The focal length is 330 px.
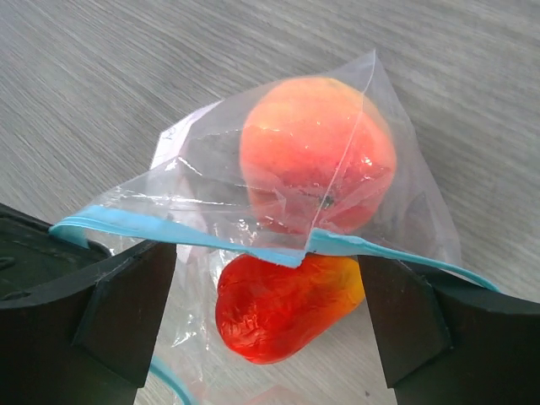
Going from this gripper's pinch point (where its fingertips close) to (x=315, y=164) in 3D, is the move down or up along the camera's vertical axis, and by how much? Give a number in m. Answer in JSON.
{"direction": "up", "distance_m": 0.034}

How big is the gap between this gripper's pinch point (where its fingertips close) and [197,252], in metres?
0.10

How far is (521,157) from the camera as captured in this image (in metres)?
0.17

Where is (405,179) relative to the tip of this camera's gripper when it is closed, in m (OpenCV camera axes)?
(0.079, -0.031, 0.037)

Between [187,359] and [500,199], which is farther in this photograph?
[187,359]

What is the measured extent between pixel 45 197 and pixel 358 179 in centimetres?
29.8

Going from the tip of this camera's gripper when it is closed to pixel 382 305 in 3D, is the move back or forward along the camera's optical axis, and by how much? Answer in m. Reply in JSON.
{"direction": "back", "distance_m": 0.033}

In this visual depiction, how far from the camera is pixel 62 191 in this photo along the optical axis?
0.30m

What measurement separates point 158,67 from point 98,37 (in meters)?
0.08

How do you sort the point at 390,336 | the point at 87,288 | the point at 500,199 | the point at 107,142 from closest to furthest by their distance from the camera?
the point at 87,288
the point at 390,336
the point at 500,199
the point at 107,142

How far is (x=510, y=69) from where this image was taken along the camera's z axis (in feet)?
0.57

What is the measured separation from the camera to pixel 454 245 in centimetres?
17.8

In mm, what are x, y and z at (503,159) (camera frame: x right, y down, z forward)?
(123, -23, 173)

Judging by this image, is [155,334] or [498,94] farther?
[498,94]

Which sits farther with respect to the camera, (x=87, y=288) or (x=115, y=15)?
(x=115, y=15)

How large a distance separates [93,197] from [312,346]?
0.711 feet

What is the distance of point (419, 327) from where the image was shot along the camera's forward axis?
8.8 cm

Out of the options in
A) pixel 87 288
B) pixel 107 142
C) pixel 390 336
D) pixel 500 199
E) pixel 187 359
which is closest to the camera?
pixel 87 288

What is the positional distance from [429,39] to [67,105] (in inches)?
11.88

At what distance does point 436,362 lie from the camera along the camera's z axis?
0.260 feet

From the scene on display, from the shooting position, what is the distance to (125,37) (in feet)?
0.92

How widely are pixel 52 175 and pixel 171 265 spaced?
232 millimetres

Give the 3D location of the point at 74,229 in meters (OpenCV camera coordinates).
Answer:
(-0.078, 0.011, 0.130)

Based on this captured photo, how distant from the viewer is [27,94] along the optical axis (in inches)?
12.81

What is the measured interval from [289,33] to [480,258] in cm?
18.2

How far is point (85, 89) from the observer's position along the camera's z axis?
0.965ft

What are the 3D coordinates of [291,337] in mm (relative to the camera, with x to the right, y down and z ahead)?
(9, 60, 147)
